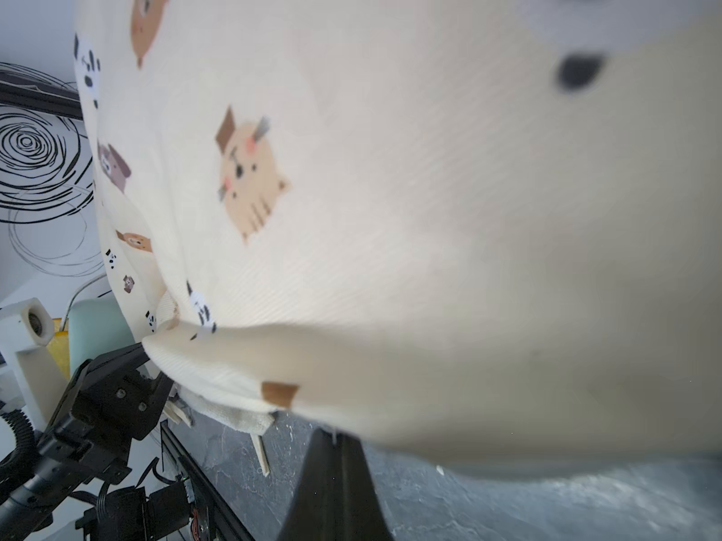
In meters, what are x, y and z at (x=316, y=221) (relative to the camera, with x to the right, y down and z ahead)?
(-0.013, -0.013, 0.084)

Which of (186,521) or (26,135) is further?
(26,135)

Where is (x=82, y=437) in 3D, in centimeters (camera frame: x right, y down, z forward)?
(-20.9, 11.6, 20.8)

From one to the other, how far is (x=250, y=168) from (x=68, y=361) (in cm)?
63.0

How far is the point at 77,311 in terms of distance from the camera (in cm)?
49.2

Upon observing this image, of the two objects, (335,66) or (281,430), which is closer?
(335,66)

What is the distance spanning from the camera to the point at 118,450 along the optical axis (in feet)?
0.737

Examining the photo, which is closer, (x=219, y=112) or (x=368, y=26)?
(x=368, y=26)

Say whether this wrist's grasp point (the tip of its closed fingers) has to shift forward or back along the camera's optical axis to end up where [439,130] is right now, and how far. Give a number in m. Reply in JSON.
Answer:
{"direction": "back", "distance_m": 0.032}

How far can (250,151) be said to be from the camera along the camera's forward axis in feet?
0.311

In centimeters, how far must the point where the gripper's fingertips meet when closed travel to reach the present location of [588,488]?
9.5

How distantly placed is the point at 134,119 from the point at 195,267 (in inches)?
2.95

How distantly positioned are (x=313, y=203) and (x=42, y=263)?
86.3 centimetres

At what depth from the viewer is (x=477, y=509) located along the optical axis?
147mm

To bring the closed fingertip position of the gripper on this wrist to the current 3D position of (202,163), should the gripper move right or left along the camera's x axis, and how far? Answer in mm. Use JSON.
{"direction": "left", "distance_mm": 53}

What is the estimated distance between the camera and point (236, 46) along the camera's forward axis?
0.092m

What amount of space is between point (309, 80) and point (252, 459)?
1.210ft

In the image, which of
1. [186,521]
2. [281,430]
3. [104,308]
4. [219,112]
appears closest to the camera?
[219,112]

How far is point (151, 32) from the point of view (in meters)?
0.118

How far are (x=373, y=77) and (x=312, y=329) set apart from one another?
64mm

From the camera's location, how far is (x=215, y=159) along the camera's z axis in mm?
105

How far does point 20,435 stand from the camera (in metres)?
0.206

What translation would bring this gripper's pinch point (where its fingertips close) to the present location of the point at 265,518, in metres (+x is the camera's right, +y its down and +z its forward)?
(-0.093, 0.191, 0.214)

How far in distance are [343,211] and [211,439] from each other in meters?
0.485

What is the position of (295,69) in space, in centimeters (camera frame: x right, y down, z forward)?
(-1.8, -5.1, 8.1)

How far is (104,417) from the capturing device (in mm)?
223

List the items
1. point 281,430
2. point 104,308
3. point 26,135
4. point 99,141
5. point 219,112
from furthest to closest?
1. point 26,135
2. point 104,308
3. point 281,430
4. point 99,141
5. point 219,112
